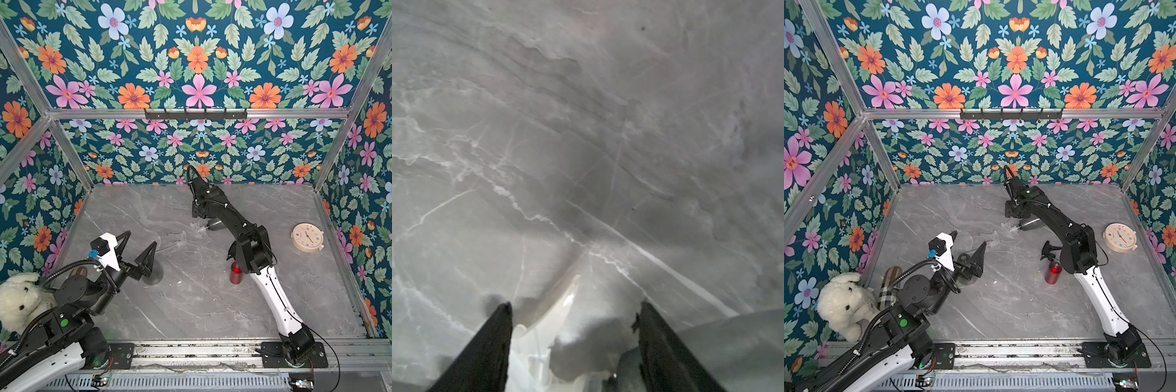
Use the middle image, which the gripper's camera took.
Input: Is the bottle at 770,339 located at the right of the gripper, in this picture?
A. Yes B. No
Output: A
